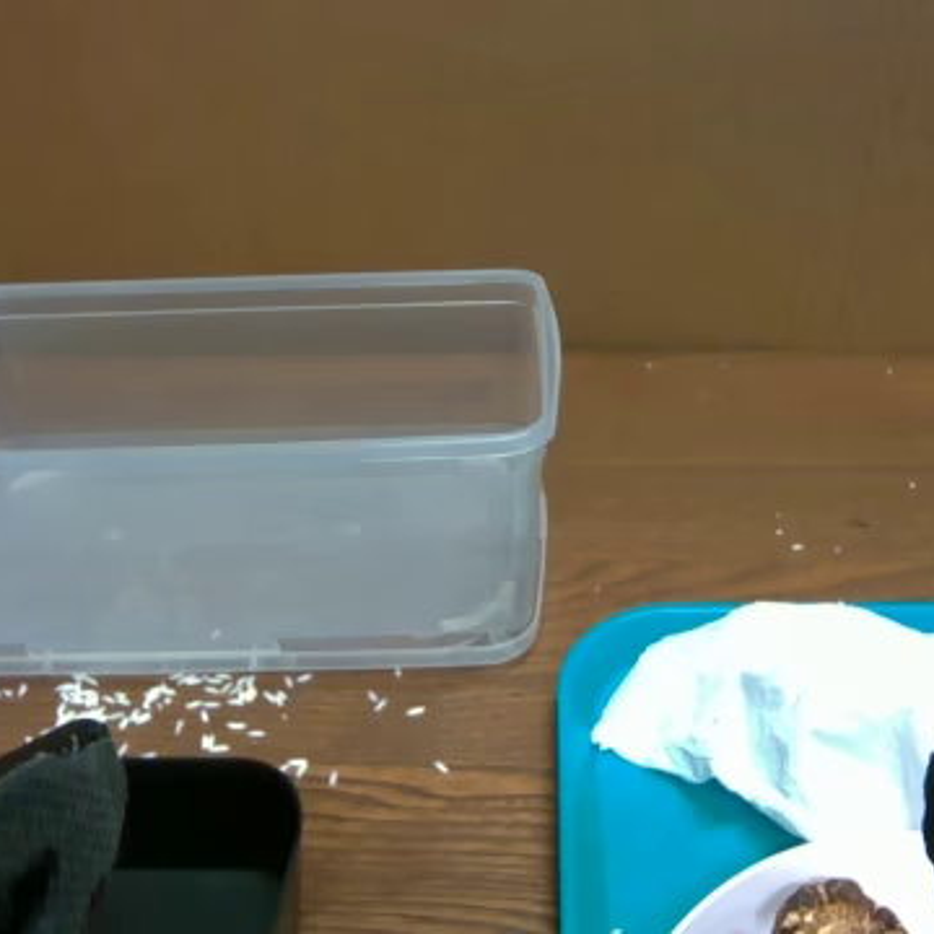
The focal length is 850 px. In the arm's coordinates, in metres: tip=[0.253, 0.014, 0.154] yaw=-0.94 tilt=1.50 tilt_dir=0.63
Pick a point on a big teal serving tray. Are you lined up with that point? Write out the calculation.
Big teal serving tray: pixel (662, 834)
Going straight down, the gripper lands: below the picture
Error right in the picture ≈ 0.041 m
Error up in the picture ≈ 0.109 m
Picture right, in the arm's axes = (cos(yaw), sin(yaw)) = (cos(-0.94), sin(-0.94)) = (0.590, -0.808)
Picture up, in the arm's axes = (-sin(yaw), cos(yaw)) = (0.808, 0.590)
Move = error right × picture right + error up × picture up = 0.041 × (0.590, -0.808) + 0.109 × (0.808, 0.590) = (0.112, 0.031) m
New position = tip + move = (0.253, 0.014) + (0.112, 0.031) = (0.365, 0.045) m
Length of the move = √(0.112² + 0.031²) = 0.116 m
Lined up (within 0.02 m)? 0.116 ≥ 0.02, so no
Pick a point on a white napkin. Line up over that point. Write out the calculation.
White napkin: pixel (800, 701)
Going straight down, the gripper lands: below the picture
Error right in the picture ≈ 0.084 m
Error up in the picture ≈ 0.127 m
Picture right, in the arm's axes = (cos(yaw), sin(yaw)) = (cos(-0.94), sin(-0.94)) = (0.590, -0.808)
Picture up, in the arm's axes = (-sin(yaw), cos(yaw)) = (0.808, 0.590)
Move = error right × picture right + error up × picture up = 0.084 × (0.590, -0.808) + 0.127 × (0.808, 0.590) = (0.152, 0.007) m
New position = tip + move = (0.253, 0.014) + (0.152, 0.007) = (0.405, 0.021) m
Length of the move = √(0.152² + 0.007²) = 0.152 m
Lined up before moving (within 0.02 m)? 0.152 ≥ 0.02, so no
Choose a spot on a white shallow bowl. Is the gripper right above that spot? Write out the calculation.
White shallow bowl: pixel (886, 865)
Going straight down, the gripper lands: below the picture
Error right in the picture ≈ 0.101 m
Error up in the picture ≈ 0.085 m
Picture right, in the arm's axes = (cos(yaw), sin(yaw)) = (cos(-0.94), sin(-0.94)) = (0.590, -0.808)
Picture up, in the arm's axes = (-sin(yaw), cos(yaw)) = (0.808, 0.590)
Move = error right × picture right + error up × picture up = 0.101 × (0.590, -0.808) + 0.085 × (0.808, 0.590) = (0.128, -0.031) m
New position = tip + move = (0.253, 0.014) + (0.128, -0.031) = (0.381, -0.017) m
Length of the move = √(0.128² + (-0.031)²) = 0.132 m
Lined up (within 0.02 m)? 0.132 ≥ 0.02, so no
